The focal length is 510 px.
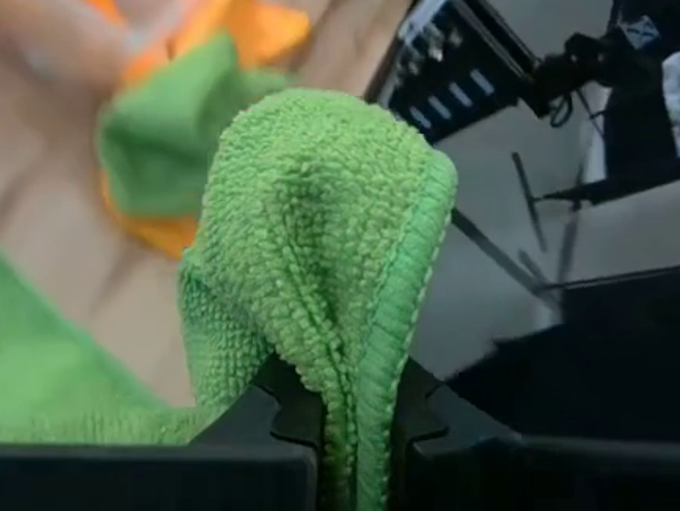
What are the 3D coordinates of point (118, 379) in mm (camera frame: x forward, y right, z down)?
(388, -177, 99)

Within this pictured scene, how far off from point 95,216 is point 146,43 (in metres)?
0.149

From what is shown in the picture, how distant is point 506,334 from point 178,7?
1929 mm

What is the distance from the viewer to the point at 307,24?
0.562m

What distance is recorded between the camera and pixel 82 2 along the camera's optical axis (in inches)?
15.03

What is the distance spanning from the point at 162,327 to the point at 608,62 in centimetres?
68.5

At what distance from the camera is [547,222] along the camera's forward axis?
2426 millimetres

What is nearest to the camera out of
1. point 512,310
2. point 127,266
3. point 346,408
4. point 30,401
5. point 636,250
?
point 346,408

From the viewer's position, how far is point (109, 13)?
1.366ft

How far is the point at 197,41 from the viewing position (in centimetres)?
40.3

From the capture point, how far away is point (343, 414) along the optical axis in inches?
3.12

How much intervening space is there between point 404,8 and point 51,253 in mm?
555

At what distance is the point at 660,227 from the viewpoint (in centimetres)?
256.3

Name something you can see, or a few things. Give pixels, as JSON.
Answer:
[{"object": "green towel", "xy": [321, 239]}]

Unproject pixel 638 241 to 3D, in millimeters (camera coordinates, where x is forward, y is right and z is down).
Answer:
(2600, 1428, -67)

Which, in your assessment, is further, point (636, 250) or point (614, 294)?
point (636, 250)

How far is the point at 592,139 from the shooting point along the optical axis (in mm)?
2803

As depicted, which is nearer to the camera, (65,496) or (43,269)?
(65,496)
